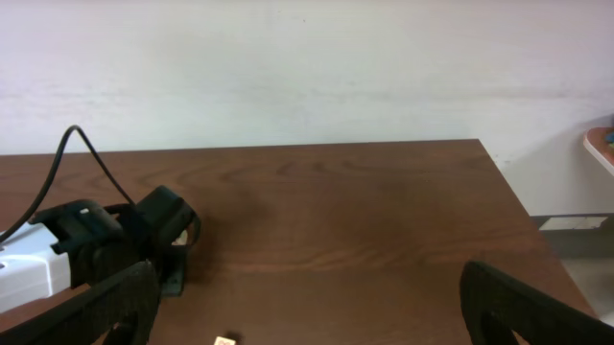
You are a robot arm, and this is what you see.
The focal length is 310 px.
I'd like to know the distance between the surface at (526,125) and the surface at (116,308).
104.3 cm
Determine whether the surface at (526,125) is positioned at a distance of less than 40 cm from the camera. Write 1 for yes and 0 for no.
0
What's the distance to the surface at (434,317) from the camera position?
54.2 cm
